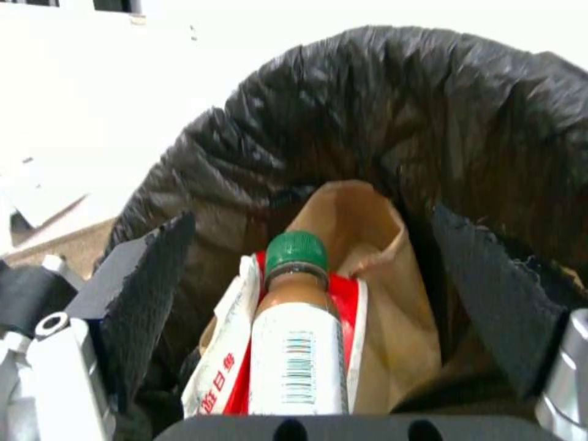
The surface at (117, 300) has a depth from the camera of 7.5 centimetres.
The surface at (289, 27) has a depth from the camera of 67.5 centimetres.
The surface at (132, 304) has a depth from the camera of 8.1 centimetres.
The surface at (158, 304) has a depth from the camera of 9.6 centimetres.
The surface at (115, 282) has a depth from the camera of 8.1 centimetres.
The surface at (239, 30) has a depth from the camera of 77.0 centimetres.
